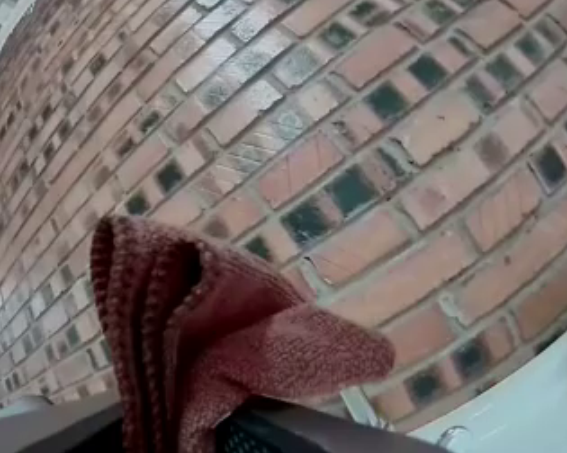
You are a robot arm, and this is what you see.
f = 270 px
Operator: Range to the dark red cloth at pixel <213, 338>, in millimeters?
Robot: 81 millimeters
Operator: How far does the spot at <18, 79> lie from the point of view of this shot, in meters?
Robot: 0.551 meters
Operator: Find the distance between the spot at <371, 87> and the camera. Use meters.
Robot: 0.356 meters
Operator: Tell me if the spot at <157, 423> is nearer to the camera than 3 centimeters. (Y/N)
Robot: N
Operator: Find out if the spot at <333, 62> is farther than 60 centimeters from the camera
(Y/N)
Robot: N
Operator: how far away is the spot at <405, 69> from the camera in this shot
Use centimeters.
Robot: 35.0 centimeters
